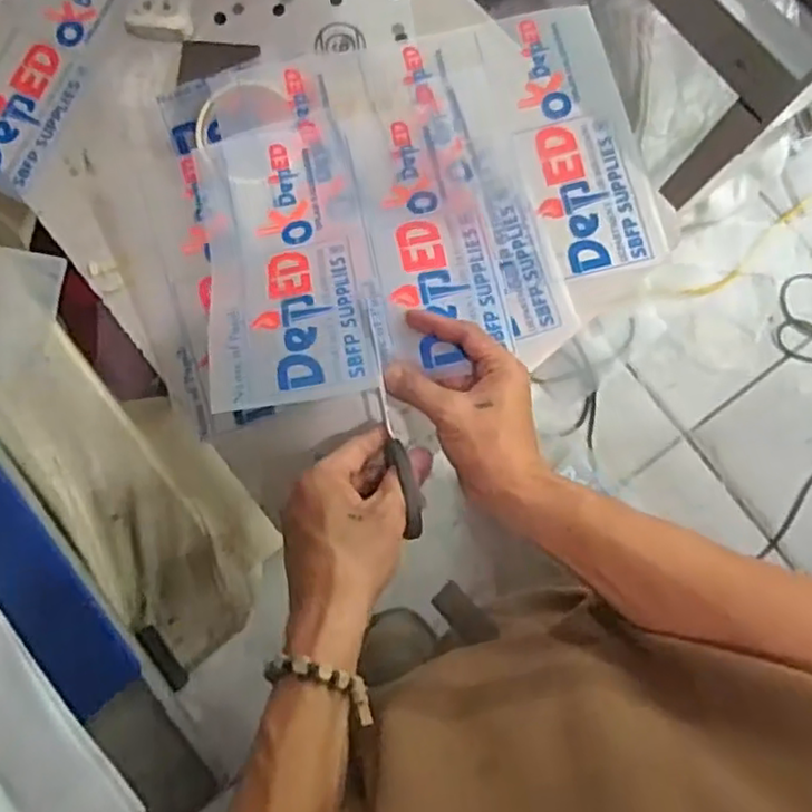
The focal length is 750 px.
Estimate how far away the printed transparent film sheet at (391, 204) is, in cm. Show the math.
Endpoints: (167, 269), (529, 193)
True size: about 29.0 cm
Size in pixels = sqrt((529 - 167)^2 + (269 - 193)^2) = 370 px
Distance = focal length * true size / size in pixels = 750 * 29.0 / 370 = 58.8 cm
